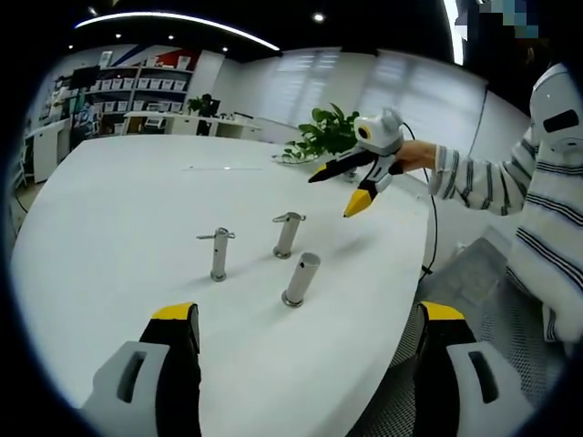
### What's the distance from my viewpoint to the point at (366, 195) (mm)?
264 millimeters

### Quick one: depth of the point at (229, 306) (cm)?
17.2 centimeters

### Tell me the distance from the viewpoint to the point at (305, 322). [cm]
18.8 centimeters

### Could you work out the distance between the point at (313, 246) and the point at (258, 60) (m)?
5.430 meters

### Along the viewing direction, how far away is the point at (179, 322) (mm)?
69 millimeters

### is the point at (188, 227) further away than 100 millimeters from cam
yes

